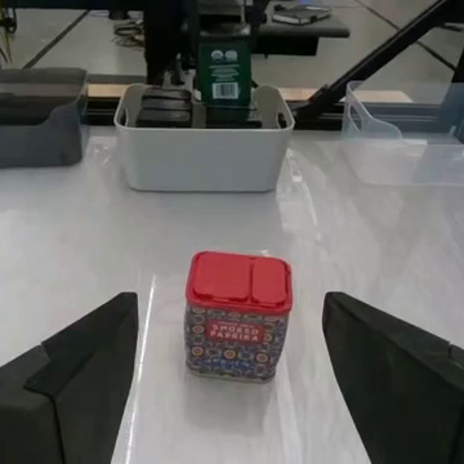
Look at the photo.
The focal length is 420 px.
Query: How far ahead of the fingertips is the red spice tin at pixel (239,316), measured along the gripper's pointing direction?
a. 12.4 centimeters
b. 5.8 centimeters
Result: a
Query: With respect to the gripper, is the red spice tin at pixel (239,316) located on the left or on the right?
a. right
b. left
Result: a
